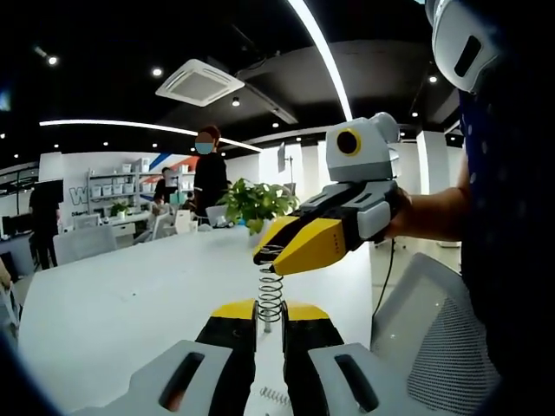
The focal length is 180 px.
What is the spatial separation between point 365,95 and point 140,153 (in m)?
6.217

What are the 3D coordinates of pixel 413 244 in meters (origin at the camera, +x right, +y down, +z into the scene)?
(2.757, 0.606, 2.841)

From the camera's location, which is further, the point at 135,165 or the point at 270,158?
the point at 270,158

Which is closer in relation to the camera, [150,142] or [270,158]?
[150,142]

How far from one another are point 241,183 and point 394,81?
3.468 metres

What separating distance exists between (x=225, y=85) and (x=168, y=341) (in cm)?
269.5

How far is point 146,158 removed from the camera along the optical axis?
4478 millimetres

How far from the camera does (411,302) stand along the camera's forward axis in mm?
218

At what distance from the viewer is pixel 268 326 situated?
312 mm

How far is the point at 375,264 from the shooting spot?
232.1cm

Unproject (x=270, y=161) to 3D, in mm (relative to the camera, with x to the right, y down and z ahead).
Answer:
(-104, -1805, 6135)

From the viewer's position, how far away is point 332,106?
3732 millimetres

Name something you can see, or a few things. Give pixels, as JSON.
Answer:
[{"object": "spring", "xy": [270, 295]}]

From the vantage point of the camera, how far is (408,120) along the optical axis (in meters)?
3.417

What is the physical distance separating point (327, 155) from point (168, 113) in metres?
4.547

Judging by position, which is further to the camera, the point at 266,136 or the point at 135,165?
the point at 266,136

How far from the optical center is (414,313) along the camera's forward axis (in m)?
0.195

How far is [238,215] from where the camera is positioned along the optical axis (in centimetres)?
90.0
